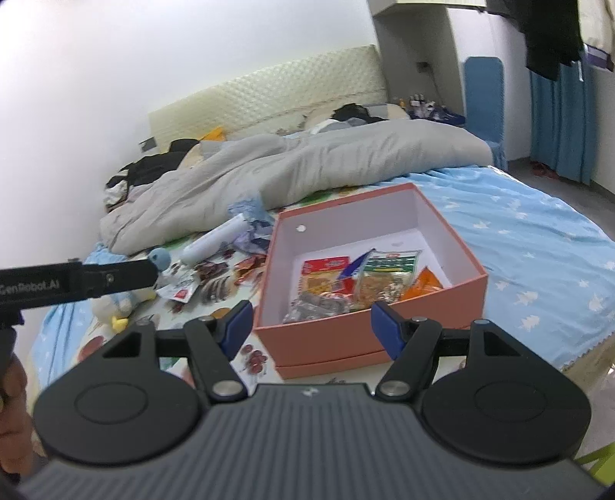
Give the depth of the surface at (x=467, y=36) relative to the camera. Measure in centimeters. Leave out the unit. 132.1
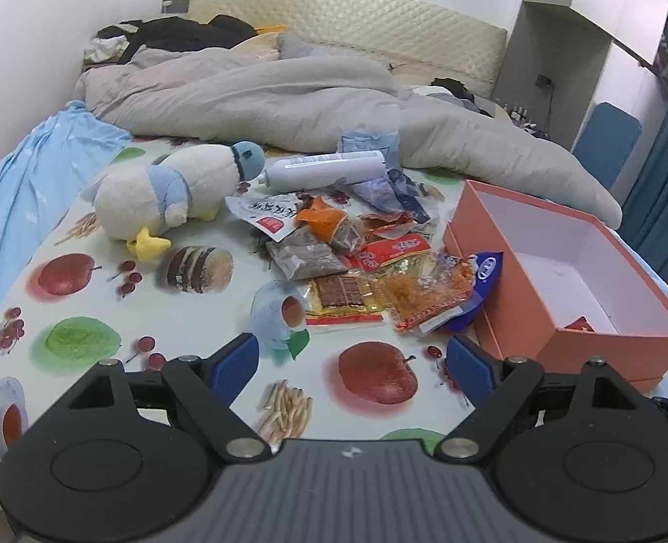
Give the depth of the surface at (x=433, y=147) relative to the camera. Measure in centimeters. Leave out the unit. 82.4
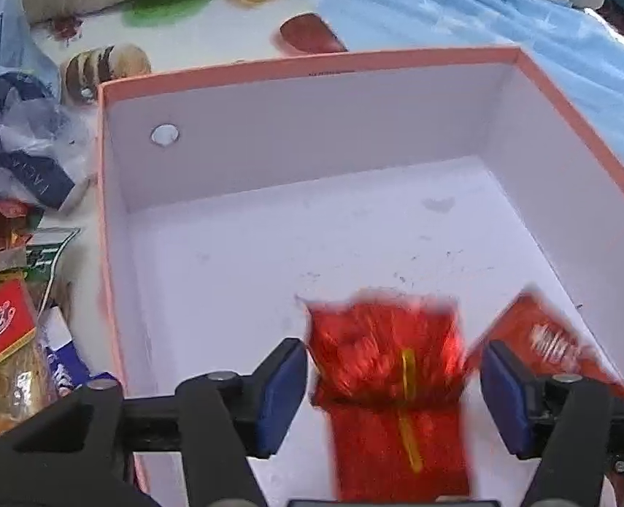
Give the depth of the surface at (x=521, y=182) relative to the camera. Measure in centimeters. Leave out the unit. 41.5
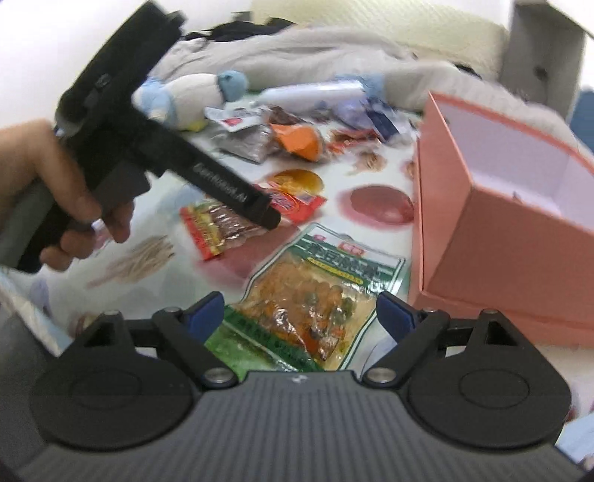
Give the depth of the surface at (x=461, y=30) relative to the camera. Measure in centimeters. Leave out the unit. 119.1
